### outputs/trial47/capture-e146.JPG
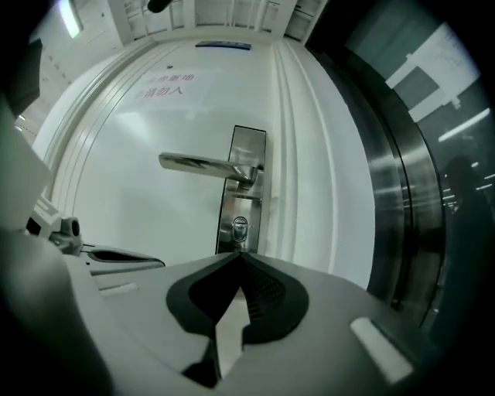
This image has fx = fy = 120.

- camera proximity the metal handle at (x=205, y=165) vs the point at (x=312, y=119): the metal handle at (x=205, y=165)
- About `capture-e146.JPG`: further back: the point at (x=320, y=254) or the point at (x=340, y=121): the point at (x=340, y=121)
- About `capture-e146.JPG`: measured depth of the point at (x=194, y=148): 0.212 meters
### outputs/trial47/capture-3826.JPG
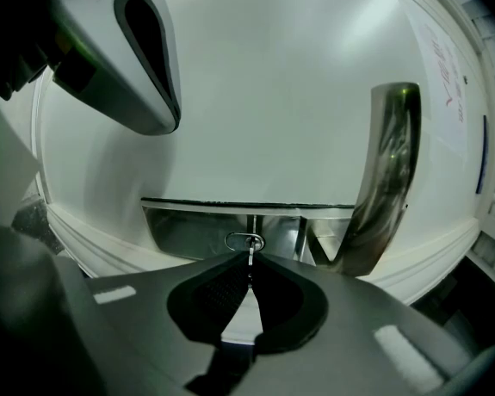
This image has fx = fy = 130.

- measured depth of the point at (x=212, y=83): 0.090 meters
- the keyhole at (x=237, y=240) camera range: 0.131 meters
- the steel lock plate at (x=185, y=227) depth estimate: 0.133 meters
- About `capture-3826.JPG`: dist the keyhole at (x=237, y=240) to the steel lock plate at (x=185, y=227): 0.057 meters
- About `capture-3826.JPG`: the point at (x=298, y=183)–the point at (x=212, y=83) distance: 0.120 meters
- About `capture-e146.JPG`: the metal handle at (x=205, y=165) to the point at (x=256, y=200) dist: 0.100 meters
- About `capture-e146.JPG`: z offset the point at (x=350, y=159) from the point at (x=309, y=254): 0.065 meters
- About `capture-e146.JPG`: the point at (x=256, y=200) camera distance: 0.197 meters
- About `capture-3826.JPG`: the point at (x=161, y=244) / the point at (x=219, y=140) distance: 0.147 meters
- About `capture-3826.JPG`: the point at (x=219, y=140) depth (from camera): 0.109 meters
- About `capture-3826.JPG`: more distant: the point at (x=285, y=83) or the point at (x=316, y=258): the point at (x=316, y=258)
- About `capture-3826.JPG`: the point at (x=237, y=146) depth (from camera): 0.110 meters
